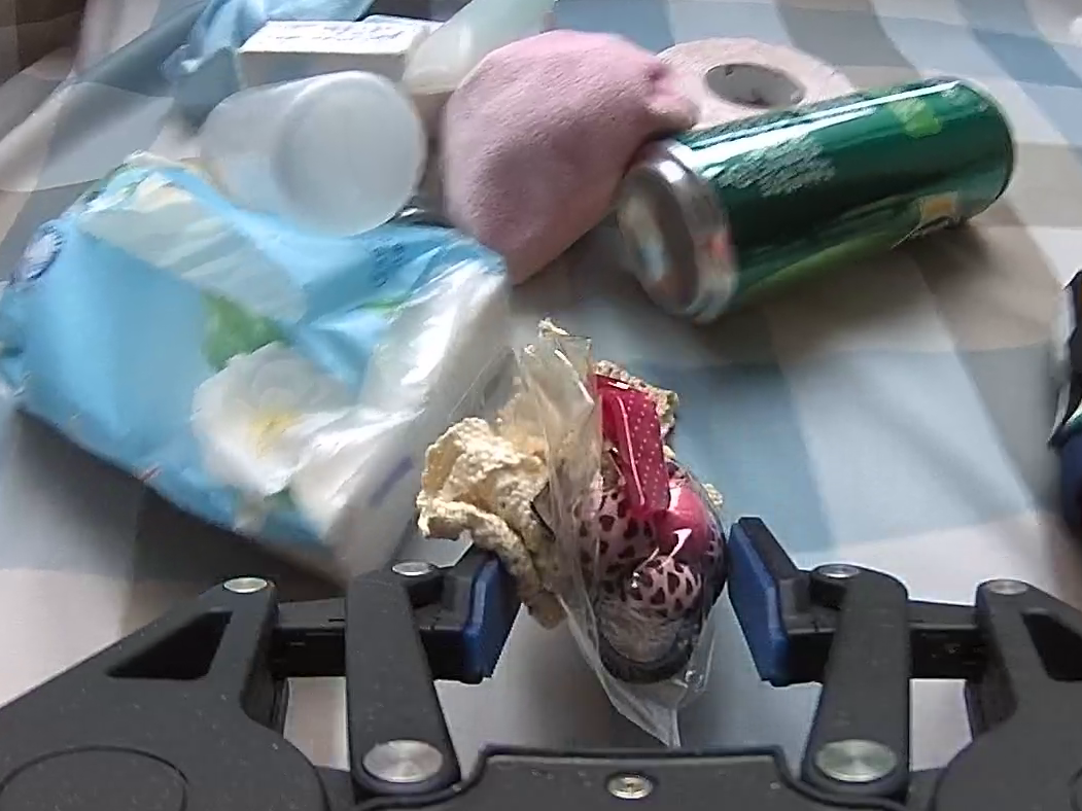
[request] Would you mind estimating how wide the can at (731, 212) is? Report lengths in cm. Digits only.
[reply] 4.9
[request] Not the pixel distance, the real one: how far is the pink cloth at (549, 119) from the can at (731, 212)? Report lengths in cm. Digits only.
[reply] 6.0
[request] How much distance separates the camera from the pink cloth at (549, 119)? Report lengths in cm. Digits only.
[reply] 21.4
